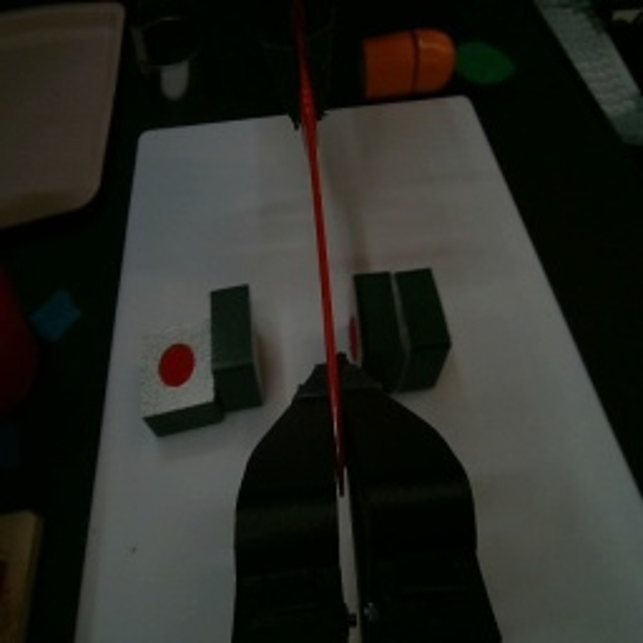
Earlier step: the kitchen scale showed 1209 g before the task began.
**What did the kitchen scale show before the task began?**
1209 g

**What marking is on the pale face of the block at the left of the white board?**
It has a solid red round spot on it.

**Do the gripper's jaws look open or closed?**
They look closed, with a thin red item between them.

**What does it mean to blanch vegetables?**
Boil them briefly, then cool them quickly

**Is the camera closer to the board at column 478, row 227 than to the spot at pixel column 267, row 337? Return JSON.**
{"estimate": false}

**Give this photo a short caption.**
Gripper over green blocks on a white board

